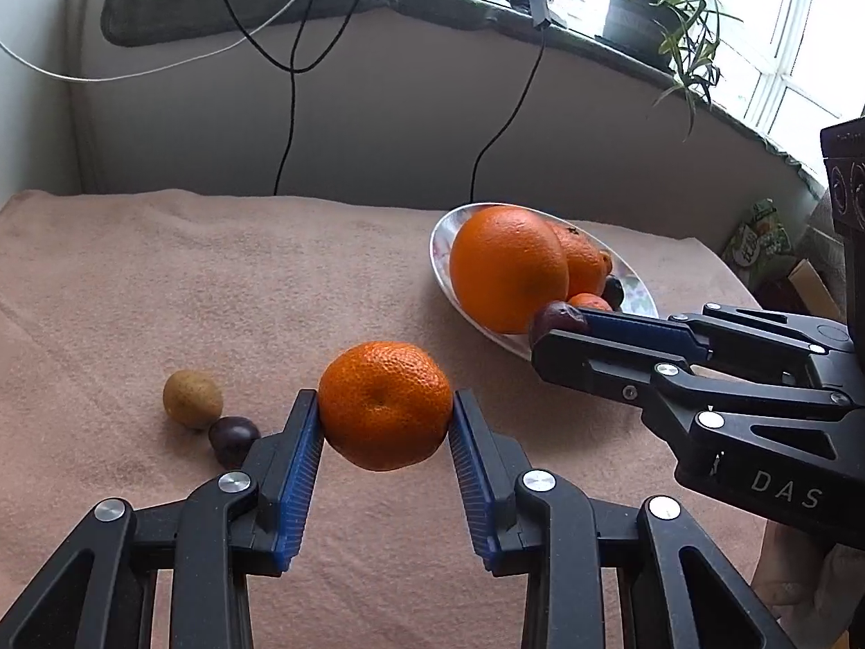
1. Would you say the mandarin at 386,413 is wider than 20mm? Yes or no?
Yes.
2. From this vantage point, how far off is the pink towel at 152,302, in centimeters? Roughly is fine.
23cm.
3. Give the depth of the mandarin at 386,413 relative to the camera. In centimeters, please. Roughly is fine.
10cm.
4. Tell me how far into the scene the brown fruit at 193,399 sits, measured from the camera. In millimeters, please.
173mm.
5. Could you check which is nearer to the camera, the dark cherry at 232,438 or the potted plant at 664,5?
The dark cherry.
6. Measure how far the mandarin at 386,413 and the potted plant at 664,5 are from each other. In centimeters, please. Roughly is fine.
63cm.
